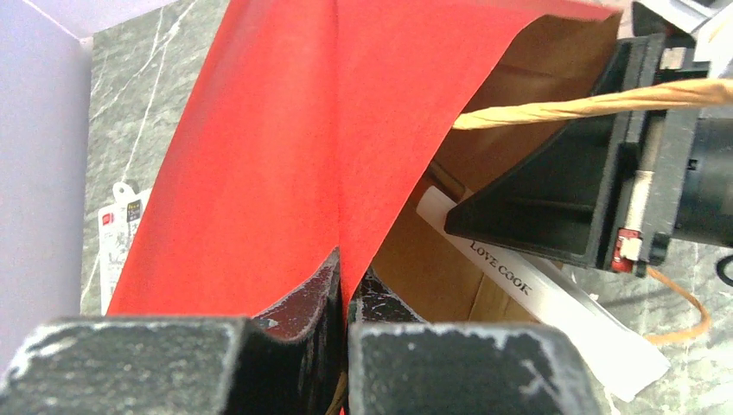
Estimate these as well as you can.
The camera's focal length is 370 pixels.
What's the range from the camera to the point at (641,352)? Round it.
16cm

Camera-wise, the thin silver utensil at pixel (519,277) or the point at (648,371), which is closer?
the point at (648,371)

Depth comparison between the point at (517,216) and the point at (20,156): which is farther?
the point at (20,156)

